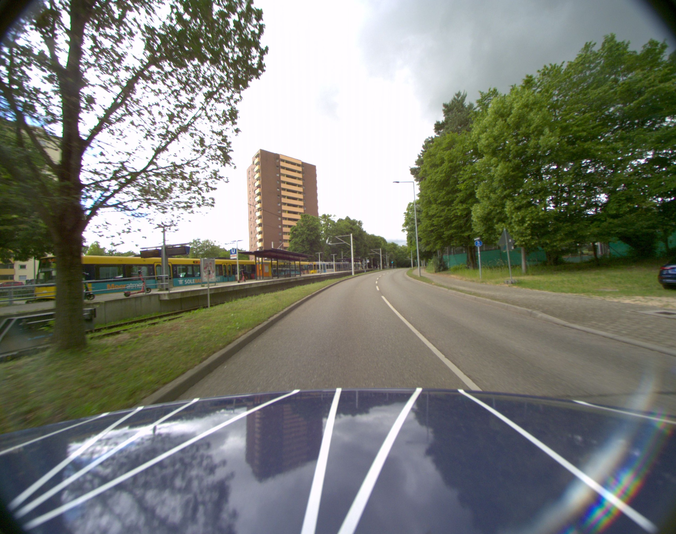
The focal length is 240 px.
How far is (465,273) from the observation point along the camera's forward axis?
19194 millimetres

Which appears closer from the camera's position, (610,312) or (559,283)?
(610,312)

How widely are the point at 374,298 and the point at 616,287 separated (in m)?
10.1

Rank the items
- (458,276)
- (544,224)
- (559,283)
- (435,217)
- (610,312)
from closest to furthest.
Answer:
(610,312) → (559,283) → (544,224) → (458,276) → (435,217)

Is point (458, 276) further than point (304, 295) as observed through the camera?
Yes

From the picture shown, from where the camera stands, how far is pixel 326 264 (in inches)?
2246

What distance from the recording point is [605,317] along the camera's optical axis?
596 cm

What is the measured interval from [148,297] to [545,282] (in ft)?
65.8

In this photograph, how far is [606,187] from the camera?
14039mm

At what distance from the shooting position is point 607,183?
521 inches

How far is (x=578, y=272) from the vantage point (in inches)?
587

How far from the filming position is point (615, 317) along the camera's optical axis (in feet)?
19.4

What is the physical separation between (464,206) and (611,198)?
7.84m

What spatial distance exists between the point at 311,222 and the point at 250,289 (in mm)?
45758

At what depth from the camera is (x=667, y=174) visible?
1229cm

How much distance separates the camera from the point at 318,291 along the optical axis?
47.5ft

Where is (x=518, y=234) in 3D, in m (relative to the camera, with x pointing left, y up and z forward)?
(-10.46, 2.09, 13.90)

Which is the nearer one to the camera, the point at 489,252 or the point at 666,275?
the point at 666,275

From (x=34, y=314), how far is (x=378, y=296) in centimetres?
1327

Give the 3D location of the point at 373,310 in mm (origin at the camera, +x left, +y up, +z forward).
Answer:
(-1231, -1462, 8510)

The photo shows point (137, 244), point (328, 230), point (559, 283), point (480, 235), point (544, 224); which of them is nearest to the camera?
point (137, 244)

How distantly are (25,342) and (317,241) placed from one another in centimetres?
5735

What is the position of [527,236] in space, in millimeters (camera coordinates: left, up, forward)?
(-10957, 1953, 13803)
